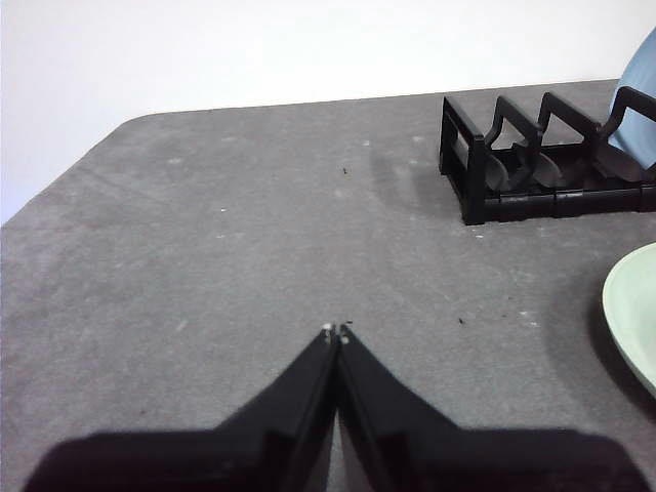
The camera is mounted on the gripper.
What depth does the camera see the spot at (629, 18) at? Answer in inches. 27.1 inches
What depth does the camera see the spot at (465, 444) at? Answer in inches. 2.2 inches
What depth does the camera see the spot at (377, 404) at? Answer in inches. 3.4 inches
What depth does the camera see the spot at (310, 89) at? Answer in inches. 29.1 inches
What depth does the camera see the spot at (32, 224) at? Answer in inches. 18.0 inches
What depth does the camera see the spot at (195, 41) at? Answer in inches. 27.5 inches
